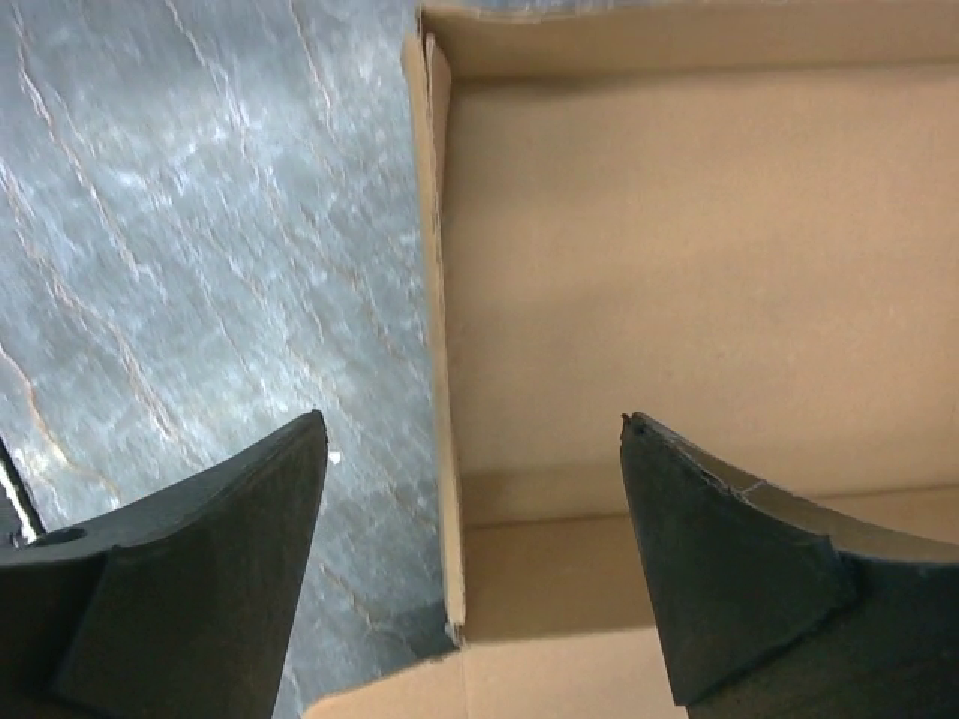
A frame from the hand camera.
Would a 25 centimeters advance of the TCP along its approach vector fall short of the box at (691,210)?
No.

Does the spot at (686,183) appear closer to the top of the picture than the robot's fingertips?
Yes.

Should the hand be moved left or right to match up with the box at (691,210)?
Right.

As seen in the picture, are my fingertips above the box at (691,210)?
No.

